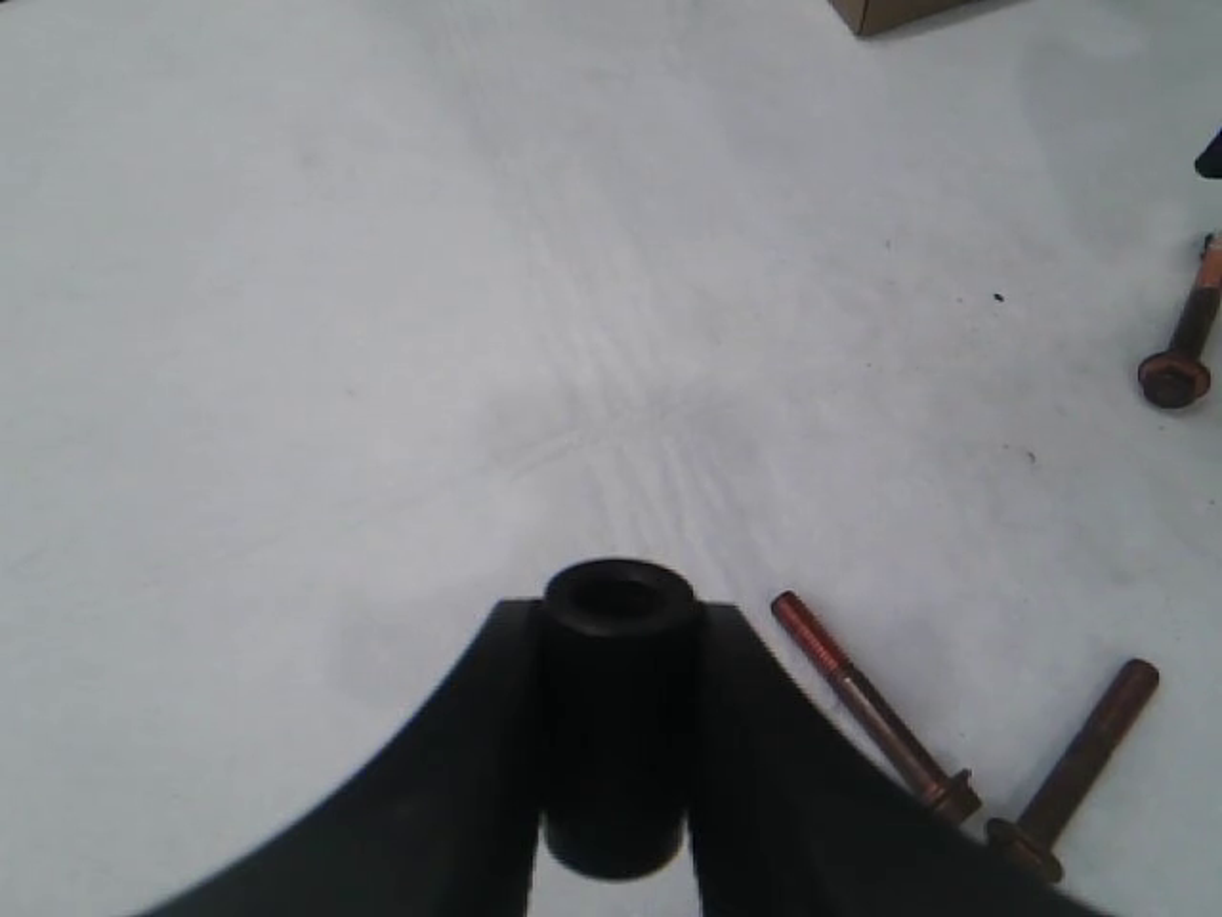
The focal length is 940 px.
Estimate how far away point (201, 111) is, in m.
0.386
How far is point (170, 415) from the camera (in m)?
0.320
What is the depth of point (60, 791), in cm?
26.6
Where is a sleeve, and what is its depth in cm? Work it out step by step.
Location: (615, 767)
Edges: (602, 880), (628, 560)
Size in pixels = sqrt((628 - 602)**2 + (880 - 560)**2) = 321 px
Physical size ~ 3.8 cm
Distance from the camera = focal length * physical size / size in pixels = 940 * 3.8 / 321 = 11.1 cm
